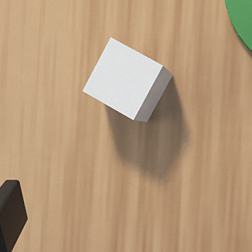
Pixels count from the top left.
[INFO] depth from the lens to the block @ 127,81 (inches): 7
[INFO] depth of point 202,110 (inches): 8
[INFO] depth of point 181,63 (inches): 8
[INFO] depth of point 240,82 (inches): 8
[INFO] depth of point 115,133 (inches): 8
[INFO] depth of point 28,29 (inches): 9
